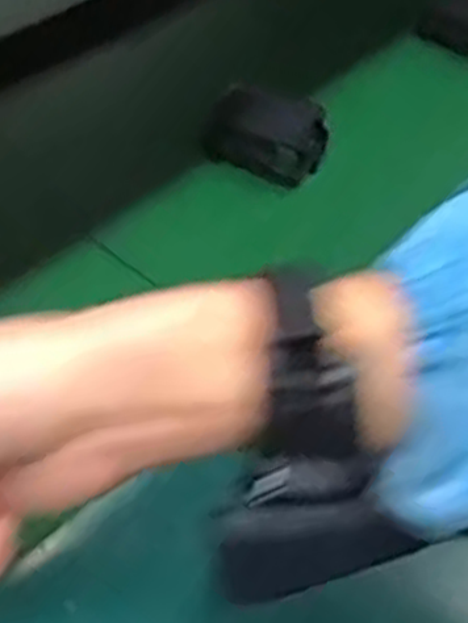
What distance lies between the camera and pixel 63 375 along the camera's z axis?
0.956 feet

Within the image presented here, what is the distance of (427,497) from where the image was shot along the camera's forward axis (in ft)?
0.98

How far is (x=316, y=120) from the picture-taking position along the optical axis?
621 millimetres

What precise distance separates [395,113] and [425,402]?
0.46 metres

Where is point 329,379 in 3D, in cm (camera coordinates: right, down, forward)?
(2.8, 1.9, 29.5)

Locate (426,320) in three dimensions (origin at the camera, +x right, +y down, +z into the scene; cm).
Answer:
(5.7, 0.2, 29.3)

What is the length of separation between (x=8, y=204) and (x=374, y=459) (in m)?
0.56

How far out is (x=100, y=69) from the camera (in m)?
0.78

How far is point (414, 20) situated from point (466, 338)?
52.6 cm

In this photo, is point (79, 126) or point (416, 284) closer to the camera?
point (416, 284)

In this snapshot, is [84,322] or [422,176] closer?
[84,322]

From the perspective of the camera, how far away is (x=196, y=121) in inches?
32.18

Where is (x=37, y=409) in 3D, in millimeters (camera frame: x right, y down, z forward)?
(-57, 28, 292)

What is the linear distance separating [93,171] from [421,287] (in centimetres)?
55.1

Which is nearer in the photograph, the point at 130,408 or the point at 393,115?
the point at 130,408

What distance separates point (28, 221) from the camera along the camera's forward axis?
2.651 ft

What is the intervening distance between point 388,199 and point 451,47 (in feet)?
0.41

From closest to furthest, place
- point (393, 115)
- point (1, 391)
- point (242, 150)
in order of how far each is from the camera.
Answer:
1. point (1, 391)
2. point (242, 150)
3. point (393, 115)

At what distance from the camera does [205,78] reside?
81.3 centimetres

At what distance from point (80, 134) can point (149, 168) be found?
0.06 metres

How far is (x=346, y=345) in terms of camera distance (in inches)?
11.62

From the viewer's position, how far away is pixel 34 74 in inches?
30.31

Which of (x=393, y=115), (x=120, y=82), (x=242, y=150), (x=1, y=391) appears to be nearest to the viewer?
(x=1, y=391)
